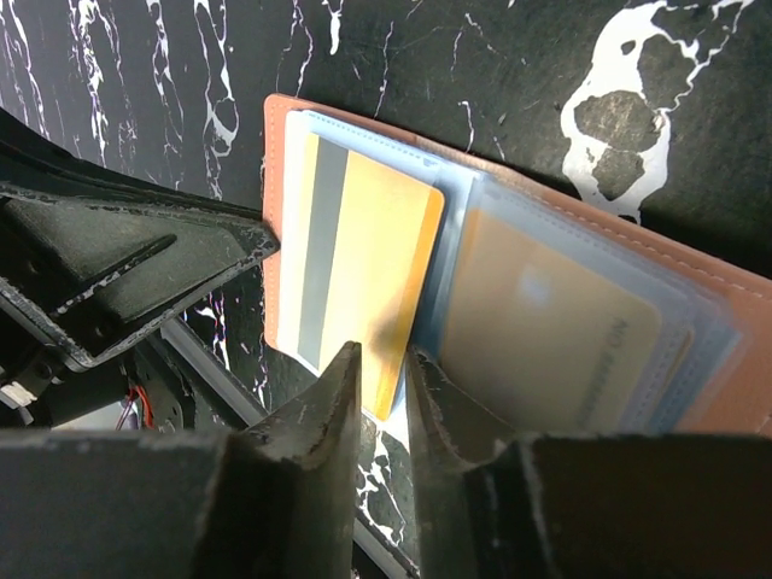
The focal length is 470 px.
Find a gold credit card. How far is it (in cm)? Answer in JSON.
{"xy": [548, 343], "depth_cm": 11.0}
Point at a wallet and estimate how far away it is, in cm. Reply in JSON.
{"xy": [649, 316], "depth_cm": 9.3}
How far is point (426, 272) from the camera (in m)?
0.131
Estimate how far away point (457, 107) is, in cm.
12.2
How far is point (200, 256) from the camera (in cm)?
17.3
